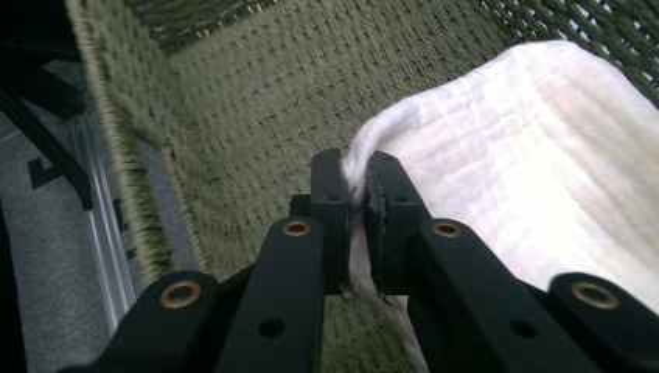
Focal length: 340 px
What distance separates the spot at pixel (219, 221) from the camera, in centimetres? 23.0
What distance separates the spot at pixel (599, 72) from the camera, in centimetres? 12.5
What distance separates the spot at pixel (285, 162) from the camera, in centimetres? 25.5
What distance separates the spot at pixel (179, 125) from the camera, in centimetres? 24.4
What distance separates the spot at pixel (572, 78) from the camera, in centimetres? 12.9
